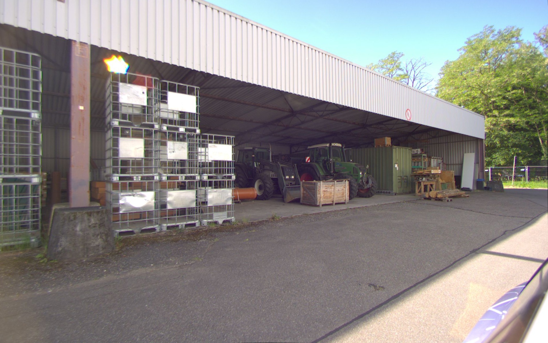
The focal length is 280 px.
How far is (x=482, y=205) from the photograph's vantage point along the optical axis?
454 inches

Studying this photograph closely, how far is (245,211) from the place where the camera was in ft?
31.9

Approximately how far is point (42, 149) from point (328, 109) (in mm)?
14560

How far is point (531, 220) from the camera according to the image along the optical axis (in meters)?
8.39

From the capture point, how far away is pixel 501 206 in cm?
1131

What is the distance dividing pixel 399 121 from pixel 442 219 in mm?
15914

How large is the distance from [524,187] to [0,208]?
3252 centimetres

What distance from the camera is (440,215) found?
29.6 feet

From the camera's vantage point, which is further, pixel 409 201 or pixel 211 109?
pixel 211 109

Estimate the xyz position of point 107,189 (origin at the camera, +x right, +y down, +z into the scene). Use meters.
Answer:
(-4.00, 0.51, 6.96)

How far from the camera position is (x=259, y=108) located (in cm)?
1668

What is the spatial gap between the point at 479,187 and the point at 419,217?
17.5m

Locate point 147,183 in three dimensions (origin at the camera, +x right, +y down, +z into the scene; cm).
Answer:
(-332, 39, 767)

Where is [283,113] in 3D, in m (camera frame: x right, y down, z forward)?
(0.87, -3.32, 18.01)

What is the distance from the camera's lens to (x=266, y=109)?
16778mm

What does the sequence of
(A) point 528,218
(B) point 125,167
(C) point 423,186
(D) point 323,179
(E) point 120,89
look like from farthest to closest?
1. (C) point 423,186
2. (D) point 323,179
3. (A) point 528,218
4. (B) point 125,167
5. (E) point 120,89

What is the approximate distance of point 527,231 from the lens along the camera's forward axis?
6733mm

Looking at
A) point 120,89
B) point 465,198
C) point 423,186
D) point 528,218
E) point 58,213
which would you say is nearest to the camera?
point 58,213

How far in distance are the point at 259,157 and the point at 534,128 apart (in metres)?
46.7

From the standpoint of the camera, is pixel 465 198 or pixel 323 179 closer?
pixel 323 179

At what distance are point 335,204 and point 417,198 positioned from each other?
5.49 m

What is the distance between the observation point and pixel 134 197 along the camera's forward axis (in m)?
6.21
